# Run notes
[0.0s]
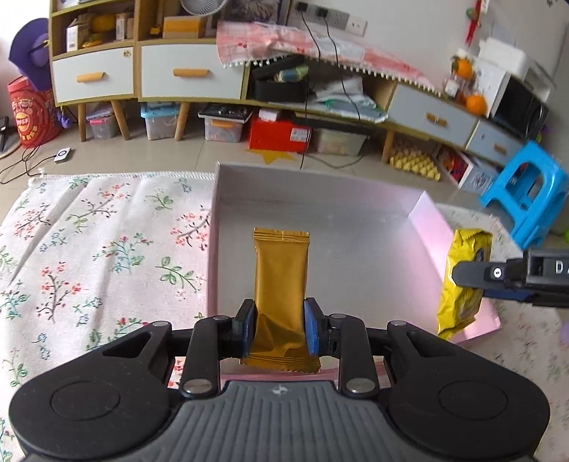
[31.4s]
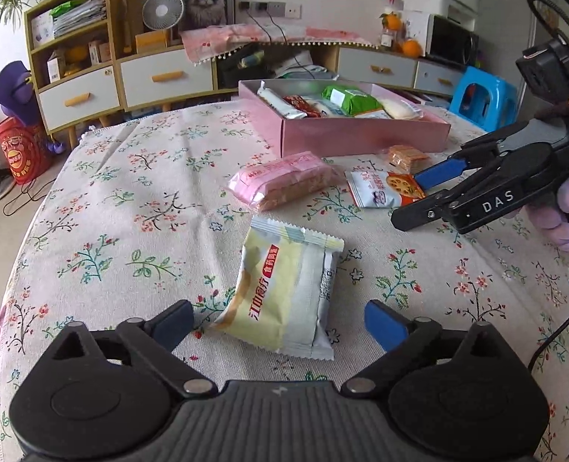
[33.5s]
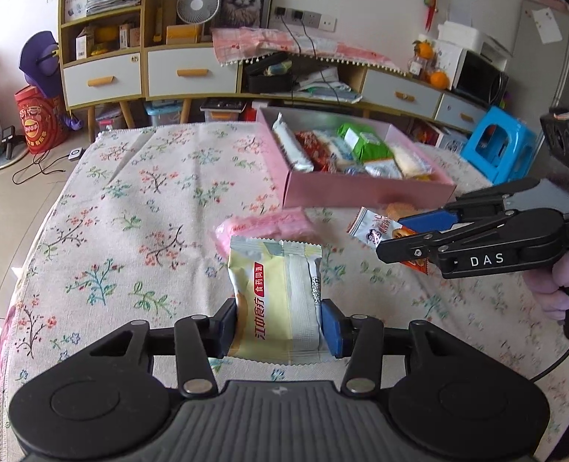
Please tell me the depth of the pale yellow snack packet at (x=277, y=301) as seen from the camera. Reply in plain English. Its depth is about 14.4cm.
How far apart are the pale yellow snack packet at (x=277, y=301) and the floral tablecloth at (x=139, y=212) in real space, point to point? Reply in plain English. Around 19.2cm.
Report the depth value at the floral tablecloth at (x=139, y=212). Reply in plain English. The depth is 25.6cm.
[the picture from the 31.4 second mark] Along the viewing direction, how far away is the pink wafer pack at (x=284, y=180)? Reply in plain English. I'd say 20.6cm.
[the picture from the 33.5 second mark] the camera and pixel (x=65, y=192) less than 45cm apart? yes
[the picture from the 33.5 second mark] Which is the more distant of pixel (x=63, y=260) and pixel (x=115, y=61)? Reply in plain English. The farther one is pixel (x=115, y=61).
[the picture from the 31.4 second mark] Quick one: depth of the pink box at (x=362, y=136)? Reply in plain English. Depth: 28.2cm.
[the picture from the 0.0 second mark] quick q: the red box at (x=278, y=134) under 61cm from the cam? no
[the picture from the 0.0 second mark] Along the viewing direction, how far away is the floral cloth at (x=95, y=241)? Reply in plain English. The floral cloth at (x=95, y=241) sits about 21.5cm away.
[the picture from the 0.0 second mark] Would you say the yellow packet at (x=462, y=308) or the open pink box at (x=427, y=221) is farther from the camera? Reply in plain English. The open pink box.
